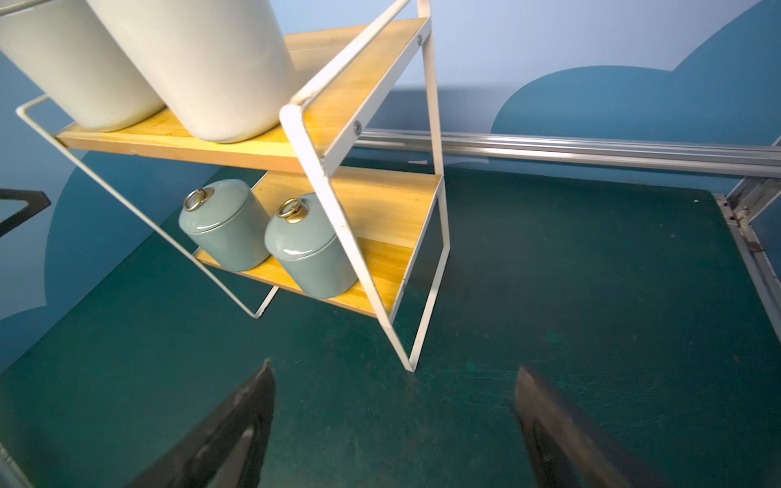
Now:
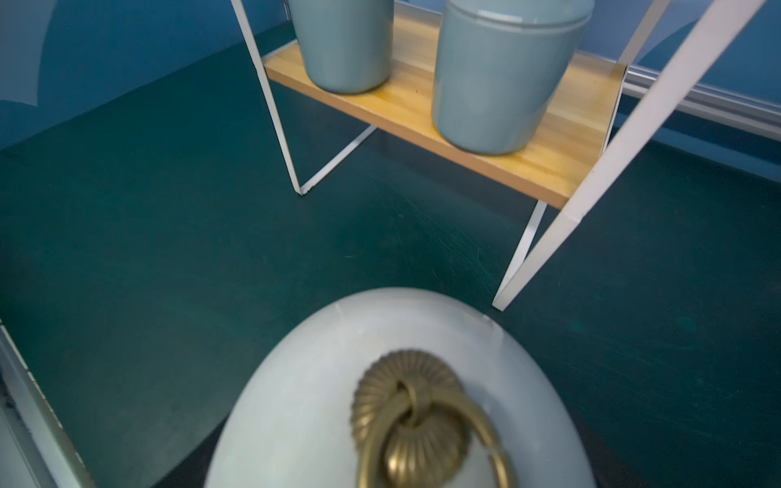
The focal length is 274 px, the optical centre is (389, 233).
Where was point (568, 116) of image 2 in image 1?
[393, 241]
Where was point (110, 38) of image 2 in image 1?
[92, 235]
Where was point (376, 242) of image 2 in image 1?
[317, 341]
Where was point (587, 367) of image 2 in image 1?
[480, 399]
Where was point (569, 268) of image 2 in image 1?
[463, 317]
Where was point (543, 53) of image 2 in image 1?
[319, 260]
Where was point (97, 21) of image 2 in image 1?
[79, 228]
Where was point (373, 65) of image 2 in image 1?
[256, 253]
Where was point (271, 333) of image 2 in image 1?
hidden
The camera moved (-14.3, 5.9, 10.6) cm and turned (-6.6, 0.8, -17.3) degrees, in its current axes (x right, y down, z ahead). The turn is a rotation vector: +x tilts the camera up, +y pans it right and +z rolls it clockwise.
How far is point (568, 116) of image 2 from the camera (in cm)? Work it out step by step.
Same point in image 1: (393, 241)
Lens distortion: small
Without the rotation = (393, 241) rotated by (6.6, -0.8, 17.3) degrees = (391, 210)
Parallax in x = 391 - 568 = -177 px
Pixels from centre = 391 - 389 = 2 px
Depth = (focal length * move right - pixels from centre * move ahead) / parallax = (274 * (-14.3) - 2 * 10.6) / (-177) = (-3918.2 - 21.2) / (-177) = -3939.4 / (-177) = 22.3 cm
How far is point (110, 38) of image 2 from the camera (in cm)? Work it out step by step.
Same point in image 1: (92, 235)
Lens distortion: small, but non-square pixels can throw off triangulation
Depth ≈ 49.3 cm
